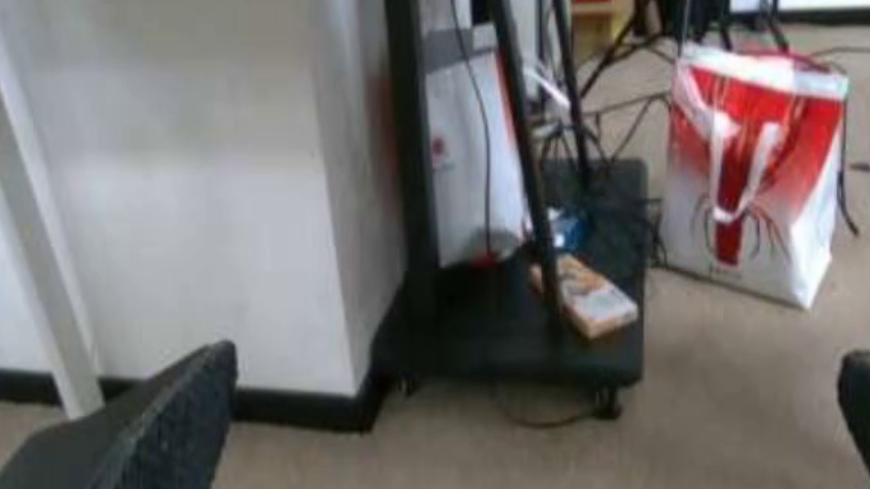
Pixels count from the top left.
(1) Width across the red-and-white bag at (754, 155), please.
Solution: 10.9in.
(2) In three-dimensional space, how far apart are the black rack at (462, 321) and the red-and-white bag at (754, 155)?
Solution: 20.6in.
